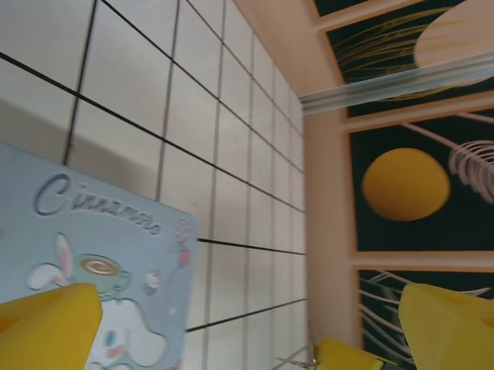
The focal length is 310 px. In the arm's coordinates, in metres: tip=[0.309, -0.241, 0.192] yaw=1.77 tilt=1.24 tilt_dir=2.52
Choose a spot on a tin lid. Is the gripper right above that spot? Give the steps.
Tin lid: at (77, 254)
Spot straight below the gripper: (41, 285)
Gap right in the image ≈ 0.015 m
Gap up in the image ≈ 0.014 m
Image right, in the arm's axes = (cos(yaw), sin(yaw)) = (cos(1.77), sin(1.77)) = (-0.198, 0.980)
Image up, in the arm's axes = (-sin(yaw), cos(yaw)) = (-0.980, -0.198)
Move = gap right * image right + gap up * image up = 0.015 * (-0.198, 0.980) + 0.014 * (-0.980, -0.198) = (-0.017, 0.012) m
Goal = tip + move = (0.309, -0.241) + (-0.017, 0.012) = (0.292, -0.229) m
Length of the move = sqrt((-0.017)^2 + 0.012^2) = 0.021 m
Lined up (within 0.02 m)? 0.021 >= 0.02, so no
